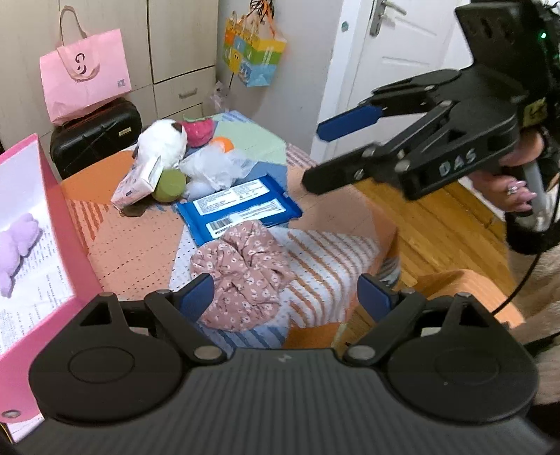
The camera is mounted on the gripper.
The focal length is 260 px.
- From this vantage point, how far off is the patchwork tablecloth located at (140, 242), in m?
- Looks like 0.271 m.
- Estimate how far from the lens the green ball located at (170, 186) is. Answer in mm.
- Close to 291 mm.
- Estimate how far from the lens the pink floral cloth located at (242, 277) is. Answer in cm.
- I'd estimate 22.1 cm.
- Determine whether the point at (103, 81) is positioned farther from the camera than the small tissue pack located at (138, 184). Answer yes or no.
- Yes.
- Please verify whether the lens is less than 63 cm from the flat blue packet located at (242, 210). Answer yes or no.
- Yes.
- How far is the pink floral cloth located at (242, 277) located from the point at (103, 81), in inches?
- It comes to 33.9 in.
